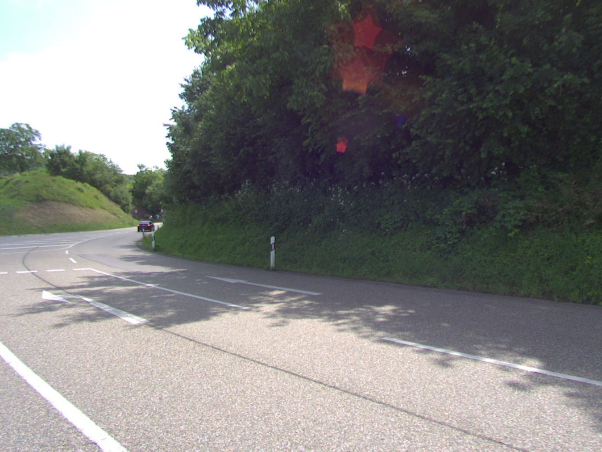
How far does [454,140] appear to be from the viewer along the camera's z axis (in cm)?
1217

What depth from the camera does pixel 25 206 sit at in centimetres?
5380

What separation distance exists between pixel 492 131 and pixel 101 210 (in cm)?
7868

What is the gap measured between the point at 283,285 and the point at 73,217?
59.5 meters

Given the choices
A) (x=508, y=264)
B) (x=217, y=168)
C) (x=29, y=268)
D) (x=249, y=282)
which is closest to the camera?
(x=508, y=264)

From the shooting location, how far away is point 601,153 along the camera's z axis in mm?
11222

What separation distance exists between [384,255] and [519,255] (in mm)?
3734

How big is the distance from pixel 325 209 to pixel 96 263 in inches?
376

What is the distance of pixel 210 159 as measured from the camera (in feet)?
81.6

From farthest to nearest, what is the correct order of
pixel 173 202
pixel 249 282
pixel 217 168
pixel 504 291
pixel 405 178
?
1. pixel 173 202
2. pixel 217 168
3. pixel 405 178
4. pixel 249 282
5. pixel 504 291

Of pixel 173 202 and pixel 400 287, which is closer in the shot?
pixel 400 287

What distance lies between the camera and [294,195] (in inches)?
674

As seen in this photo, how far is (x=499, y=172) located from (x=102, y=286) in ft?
36.6

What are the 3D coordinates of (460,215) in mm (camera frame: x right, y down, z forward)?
(4199, -281, 11537)

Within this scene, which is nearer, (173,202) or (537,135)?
(537,135)

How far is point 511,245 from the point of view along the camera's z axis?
34.0ft

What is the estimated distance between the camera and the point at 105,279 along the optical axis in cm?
1240

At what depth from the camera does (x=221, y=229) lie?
2182 centimetres

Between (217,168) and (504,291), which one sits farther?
(217,168)

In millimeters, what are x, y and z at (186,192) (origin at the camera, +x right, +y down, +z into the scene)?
(-7539, -2141, 29734)

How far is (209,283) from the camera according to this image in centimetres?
1127

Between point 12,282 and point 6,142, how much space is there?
7631 centimetres

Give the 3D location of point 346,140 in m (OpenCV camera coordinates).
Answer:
(1.67, -3.00, 15.99)
